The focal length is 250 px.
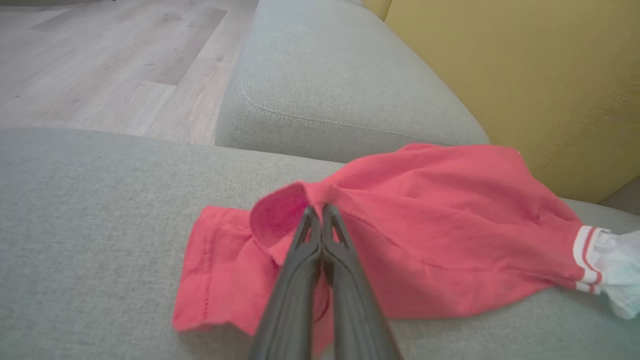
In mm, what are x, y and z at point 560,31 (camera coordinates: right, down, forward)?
(471, -312, 446)

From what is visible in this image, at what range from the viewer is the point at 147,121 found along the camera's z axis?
77.2 cm

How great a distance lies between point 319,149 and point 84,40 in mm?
1337

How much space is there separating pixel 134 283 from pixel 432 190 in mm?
242

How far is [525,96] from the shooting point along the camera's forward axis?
504 mm

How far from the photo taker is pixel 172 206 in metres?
0.18

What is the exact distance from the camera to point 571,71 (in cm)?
42.4

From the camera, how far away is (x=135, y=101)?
2.704ft

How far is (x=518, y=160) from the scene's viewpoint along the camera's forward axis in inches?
11.85

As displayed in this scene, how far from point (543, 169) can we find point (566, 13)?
30.8 cm

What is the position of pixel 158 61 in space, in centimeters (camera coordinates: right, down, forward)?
(-70.8, -56.7, 104.0)

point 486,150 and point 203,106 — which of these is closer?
point 486,150

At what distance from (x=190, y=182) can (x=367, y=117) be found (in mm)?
315

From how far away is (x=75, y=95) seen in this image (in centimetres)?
76.8

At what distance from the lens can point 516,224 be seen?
0.25 metres

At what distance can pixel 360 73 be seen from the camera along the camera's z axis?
49.4 cm

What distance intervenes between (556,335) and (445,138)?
0.36m

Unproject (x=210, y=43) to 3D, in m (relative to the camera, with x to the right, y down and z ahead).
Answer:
(-0.587, -0.791, 1.288)

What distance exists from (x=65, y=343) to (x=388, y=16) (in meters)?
1.46

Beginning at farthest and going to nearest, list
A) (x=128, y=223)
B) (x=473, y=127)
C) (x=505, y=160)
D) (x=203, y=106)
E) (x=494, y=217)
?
(x=203, y=106), (x=473, y=127), (x=505, y=160), (x=494, y=217), (x=128, y=223)

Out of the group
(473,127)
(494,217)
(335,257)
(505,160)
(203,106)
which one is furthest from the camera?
(203,106)

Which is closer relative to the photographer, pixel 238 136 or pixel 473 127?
pixel 238 136

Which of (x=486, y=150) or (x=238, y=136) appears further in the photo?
(x=238, y=136)
